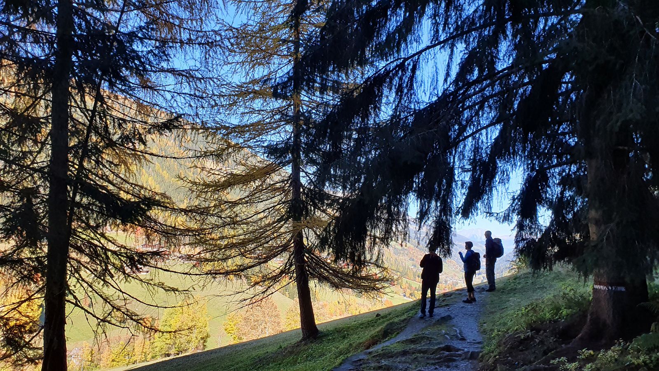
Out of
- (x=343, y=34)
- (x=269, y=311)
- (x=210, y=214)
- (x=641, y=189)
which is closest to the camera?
(x=641, y=189)

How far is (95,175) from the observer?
25.1ft

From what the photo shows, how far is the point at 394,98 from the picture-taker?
486 cm

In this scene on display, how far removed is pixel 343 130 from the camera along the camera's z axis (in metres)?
4.76

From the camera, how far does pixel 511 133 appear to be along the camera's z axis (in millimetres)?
4176

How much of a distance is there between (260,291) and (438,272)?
5.63 metres

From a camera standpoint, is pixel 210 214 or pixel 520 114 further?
pixel 210 214

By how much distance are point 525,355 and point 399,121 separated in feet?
10.6

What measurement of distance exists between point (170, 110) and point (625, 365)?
344 inches

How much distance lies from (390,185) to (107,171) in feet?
28.2

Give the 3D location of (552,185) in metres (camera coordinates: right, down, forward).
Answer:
(2.96, 0.00, 5.26)

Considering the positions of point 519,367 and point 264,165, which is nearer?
point 519,367

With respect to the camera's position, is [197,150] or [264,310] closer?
[197,150]

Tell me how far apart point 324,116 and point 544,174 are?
296 cm

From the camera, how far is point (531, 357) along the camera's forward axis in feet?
15.3

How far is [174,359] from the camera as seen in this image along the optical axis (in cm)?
1852

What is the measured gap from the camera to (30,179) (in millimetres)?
6859

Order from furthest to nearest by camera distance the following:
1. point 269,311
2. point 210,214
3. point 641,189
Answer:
point 269,311 > point 210,214 > point 641,189

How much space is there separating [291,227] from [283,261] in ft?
6.67

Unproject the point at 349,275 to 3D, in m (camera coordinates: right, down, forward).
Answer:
(0.59, 2.68, 11.72)

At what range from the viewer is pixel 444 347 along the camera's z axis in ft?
21.3

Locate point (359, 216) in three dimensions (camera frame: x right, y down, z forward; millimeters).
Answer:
(323, 327, 4215)

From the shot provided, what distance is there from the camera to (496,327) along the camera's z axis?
6.96 meters
